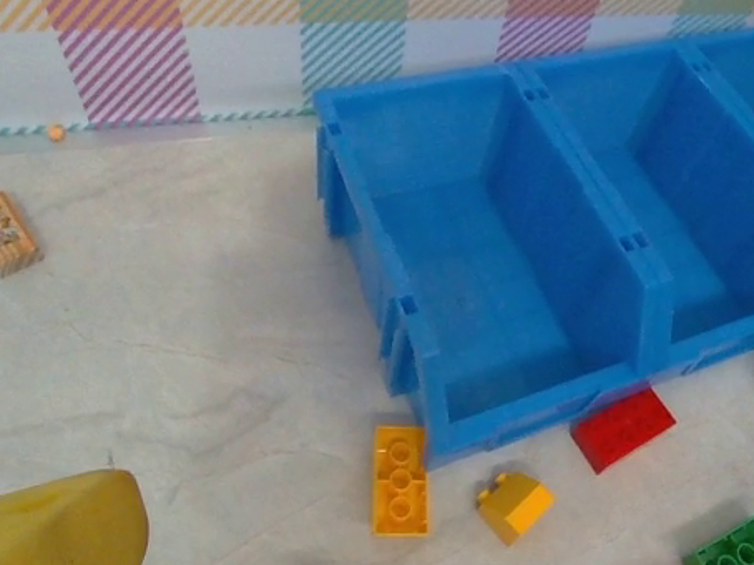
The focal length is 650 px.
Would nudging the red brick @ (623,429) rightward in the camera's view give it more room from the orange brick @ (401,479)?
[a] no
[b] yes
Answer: b
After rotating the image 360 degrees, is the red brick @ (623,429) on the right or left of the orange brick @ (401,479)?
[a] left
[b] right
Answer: b
